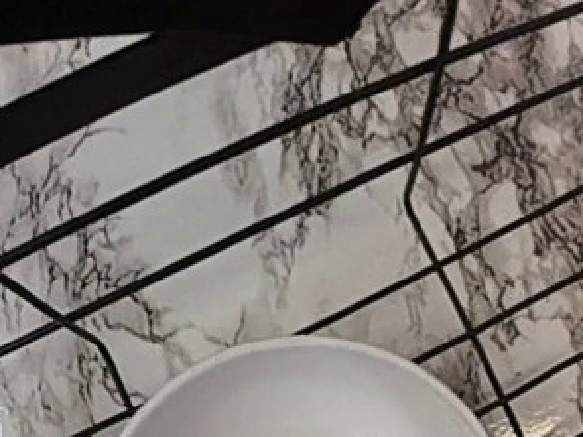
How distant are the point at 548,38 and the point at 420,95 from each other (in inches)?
2.89

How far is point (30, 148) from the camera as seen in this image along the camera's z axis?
11.3cm

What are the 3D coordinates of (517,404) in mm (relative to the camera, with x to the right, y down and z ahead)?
(86, 69, 242)

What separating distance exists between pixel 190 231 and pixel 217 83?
2.65 inches

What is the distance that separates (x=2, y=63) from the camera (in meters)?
0.294

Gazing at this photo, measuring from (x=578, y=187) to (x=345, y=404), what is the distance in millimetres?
145

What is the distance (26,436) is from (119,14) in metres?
0.200

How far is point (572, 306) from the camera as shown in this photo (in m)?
0.254

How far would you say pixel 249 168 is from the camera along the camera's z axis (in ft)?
0.898

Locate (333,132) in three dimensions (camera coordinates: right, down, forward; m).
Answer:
(0.018, -0.035, 0.279)

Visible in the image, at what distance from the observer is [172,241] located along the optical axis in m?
0.263

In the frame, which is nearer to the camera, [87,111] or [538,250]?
[87,111]

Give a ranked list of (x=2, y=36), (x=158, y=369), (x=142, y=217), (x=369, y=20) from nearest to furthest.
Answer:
(x=2, y=36)
(x=158, y=369)
(x=142, y=217)
(x=369, y=20)

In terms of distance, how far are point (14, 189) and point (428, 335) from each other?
179 mm

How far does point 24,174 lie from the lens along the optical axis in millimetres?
274

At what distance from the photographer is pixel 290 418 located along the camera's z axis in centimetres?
20.5

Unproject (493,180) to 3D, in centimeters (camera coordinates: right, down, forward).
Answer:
(8.3, -1.6, 27.2)

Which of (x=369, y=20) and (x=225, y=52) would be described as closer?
(x=225, y=52)

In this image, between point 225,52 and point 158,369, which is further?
point 158,369

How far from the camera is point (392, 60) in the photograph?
0.291 metres

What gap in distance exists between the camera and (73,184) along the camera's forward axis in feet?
0.893

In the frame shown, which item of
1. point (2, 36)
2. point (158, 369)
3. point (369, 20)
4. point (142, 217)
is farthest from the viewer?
point (369, 20)

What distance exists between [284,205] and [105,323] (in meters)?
0.084
